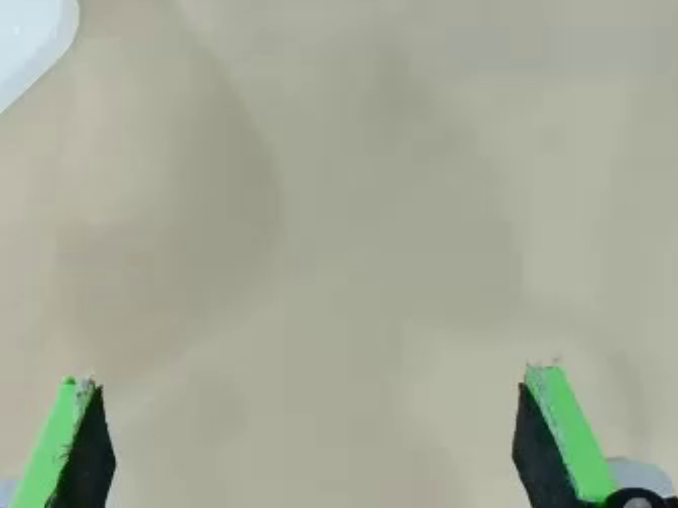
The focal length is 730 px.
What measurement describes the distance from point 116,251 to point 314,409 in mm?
88

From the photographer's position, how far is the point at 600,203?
23.9 centimetres

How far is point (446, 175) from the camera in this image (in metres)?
0.243

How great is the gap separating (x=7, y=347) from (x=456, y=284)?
0.165 metres

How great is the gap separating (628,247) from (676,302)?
1.03 inches

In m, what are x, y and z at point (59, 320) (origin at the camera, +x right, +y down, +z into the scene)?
(-0.101, 0.025, 0.252)

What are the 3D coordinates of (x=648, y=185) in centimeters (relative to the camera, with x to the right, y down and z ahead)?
(10.7, -2.2, 23.7)

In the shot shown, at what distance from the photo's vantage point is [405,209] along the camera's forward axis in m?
0.244

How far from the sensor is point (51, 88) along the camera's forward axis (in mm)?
257

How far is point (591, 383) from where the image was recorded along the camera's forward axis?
23.6 centimetres

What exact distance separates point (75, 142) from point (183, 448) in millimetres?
117

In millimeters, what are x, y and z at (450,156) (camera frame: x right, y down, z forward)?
(38, -32, 243)

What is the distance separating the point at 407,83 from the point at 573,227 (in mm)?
75

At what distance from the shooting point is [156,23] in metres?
0.255

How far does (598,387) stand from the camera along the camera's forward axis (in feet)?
0.774

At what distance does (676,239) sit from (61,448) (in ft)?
0.676

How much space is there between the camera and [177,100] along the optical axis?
0.828 ft

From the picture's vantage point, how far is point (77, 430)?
12.1 centimetres
